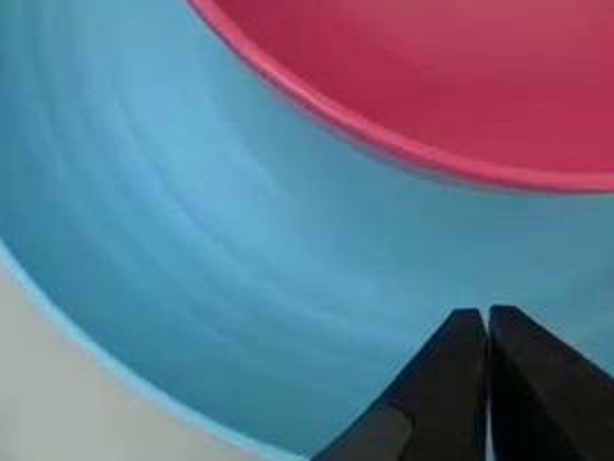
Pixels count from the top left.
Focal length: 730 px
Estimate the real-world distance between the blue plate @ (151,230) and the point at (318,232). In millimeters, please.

about 41 mm

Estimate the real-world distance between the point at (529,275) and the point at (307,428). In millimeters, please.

about 71 mm

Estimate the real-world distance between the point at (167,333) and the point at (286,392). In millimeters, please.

about 30 mm

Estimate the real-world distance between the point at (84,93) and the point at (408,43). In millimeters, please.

about 82 mm

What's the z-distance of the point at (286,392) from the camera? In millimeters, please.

about 169 mm

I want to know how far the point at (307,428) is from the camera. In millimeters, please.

about 159 mm

